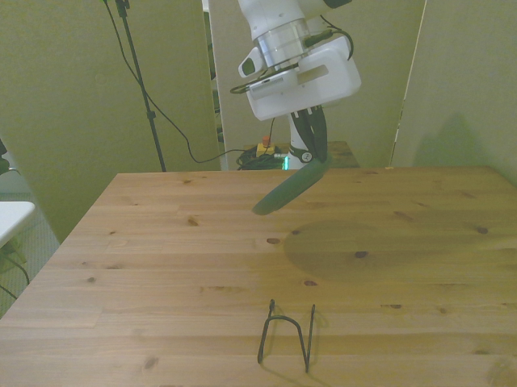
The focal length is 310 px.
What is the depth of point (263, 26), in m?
0.45
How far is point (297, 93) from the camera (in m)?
0.50
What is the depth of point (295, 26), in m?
0.45
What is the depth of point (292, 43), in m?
0.46
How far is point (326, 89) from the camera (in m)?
0.47
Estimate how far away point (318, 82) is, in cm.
46.8
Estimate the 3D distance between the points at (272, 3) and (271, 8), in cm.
0.6
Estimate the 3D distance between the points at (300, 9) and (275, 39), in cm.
6.0
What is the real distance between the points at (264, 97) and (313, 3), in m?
0.16
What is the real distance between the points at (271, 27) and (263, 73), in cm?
7.7
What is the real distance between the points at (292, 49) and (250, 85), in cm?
11.0
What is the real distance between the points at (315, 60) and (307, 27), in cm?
5.8
